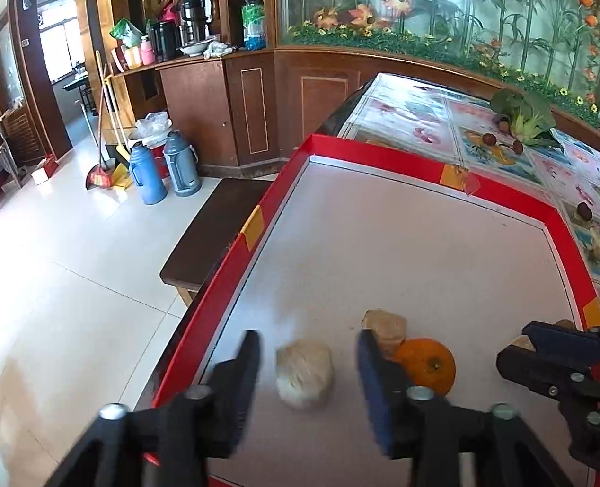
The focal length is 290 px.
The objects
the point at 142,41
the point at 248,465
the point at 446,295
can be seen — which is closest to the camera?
the point at 248,465

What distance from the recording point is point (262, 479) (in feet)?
0.317

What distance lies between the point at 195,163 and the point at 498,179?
152.0 cm

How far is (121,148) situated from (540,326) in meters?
2.150

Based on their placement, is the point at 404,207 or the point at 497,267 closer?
the point at 497,267

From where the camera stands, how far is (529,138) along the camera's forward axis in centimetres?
37.2

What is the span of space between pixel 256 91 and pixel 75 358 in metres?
1.463

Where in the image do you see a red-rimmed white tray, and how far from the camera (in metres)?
(405, 157), 0.239 metres

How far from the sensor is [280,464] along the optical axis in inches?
4.04

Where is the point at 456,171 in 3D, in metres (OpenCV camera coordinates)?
(0.136, -0.066, 0.225)

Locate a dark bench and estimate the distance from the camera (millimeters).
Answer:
(216, 233), 653 millimeters

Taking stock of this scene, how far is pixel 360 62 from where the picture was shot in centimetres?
110.1

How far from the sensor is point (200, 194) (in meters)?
1.554

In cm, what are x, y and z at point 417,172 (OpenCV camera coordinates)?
(10.5, -6.6, 24.3)

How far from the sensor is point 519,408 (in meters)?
0.109

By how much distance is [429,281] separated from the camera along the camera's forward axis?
173mm

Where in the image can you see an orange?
(429,364)

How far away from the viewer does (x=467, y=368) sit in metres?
0.131

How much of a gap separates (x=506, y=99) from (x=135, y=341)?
1.288 meters

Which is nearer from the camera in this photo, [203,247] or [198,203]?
[203,247]
